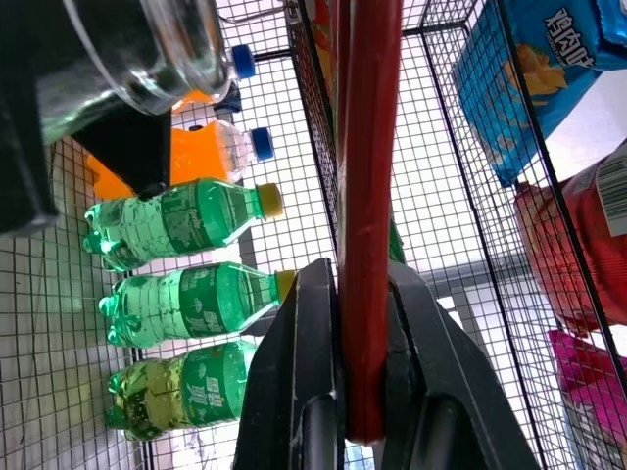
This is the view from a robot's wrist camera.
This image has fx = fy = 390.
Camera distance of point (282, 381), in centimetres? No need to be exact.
6 centimetres

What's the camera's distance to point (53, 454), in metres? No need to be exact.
0.22 metres

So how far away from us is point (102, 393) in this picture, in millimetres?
288 millimetres

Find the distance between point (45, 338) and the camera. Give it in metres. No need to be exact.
0.23 metres

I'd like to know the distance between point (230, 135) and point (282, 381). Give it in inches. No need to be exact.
12 inches

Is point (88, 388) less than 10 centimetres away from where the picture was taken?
no

